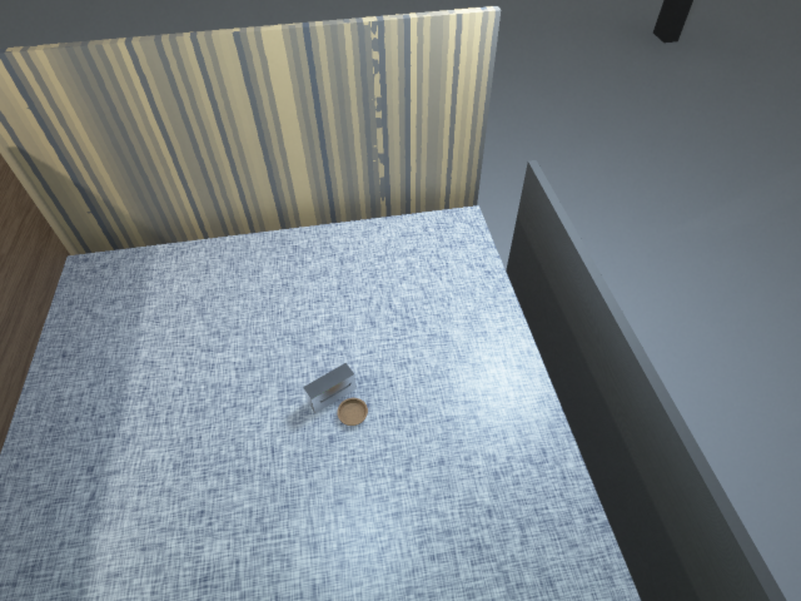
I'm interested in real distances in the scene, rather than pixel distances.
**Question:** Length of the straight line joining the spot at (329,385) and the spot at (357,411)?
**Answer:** 7.0cm

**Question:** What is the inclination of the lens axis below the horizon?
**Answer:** 50 degrees

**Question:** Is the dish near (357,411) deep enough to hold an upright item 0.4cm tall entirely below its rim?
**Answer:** Yes

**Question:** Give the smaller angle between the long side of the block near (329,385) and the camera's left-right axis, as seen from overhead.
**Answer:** 35 degrees

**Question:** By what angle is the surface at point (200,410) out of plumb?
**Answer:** 90 degrees

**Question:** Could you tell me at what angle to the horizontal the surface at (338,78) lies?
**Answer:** 90 degrees

